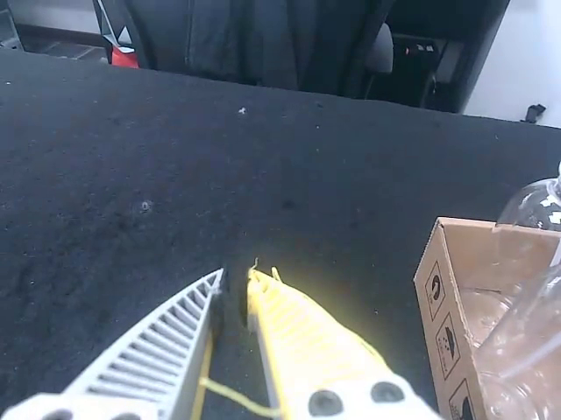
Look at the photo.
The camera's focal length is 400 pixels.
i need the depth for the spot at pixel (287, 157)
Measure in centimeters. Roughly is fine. 32 centimeters
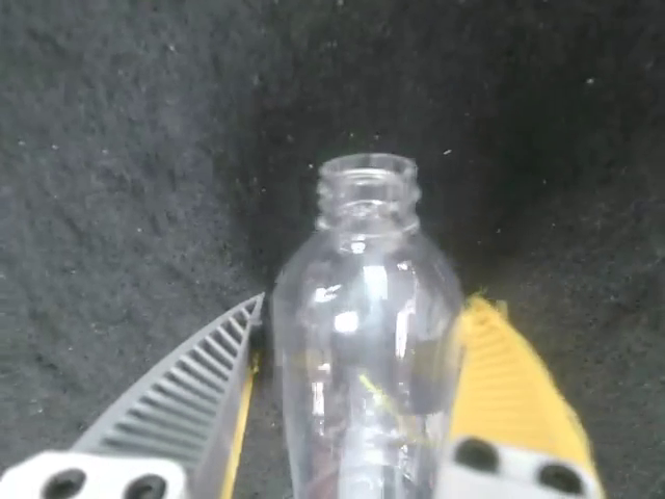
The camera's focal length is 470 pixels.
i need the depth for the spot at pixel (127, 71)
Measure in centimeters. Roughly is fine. 11 centimeters
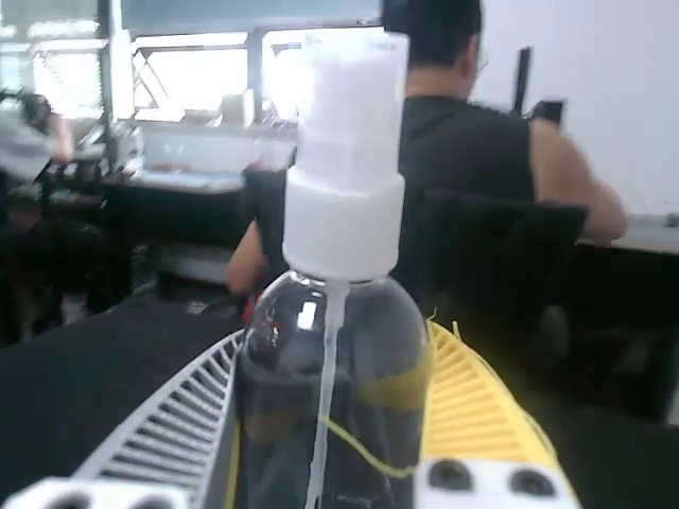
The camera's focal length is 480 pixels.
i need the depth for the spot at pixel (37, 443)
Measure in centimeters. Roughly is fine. 33 centimeters
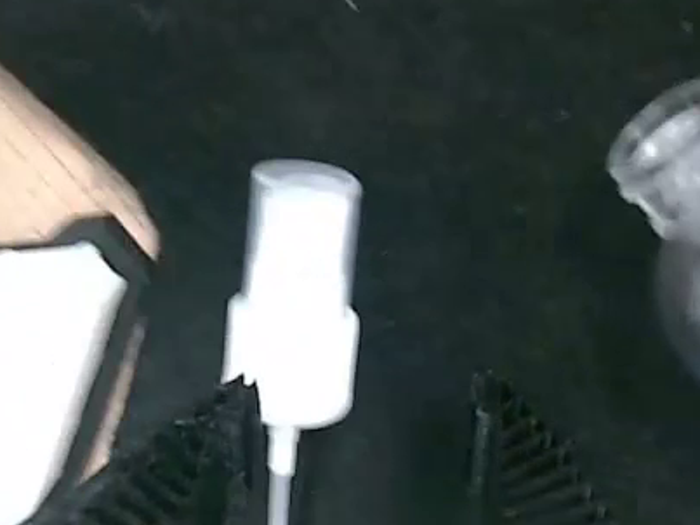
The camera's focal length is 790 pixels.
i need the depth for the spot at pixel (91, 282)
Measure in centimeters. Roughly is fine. 14 centimeters
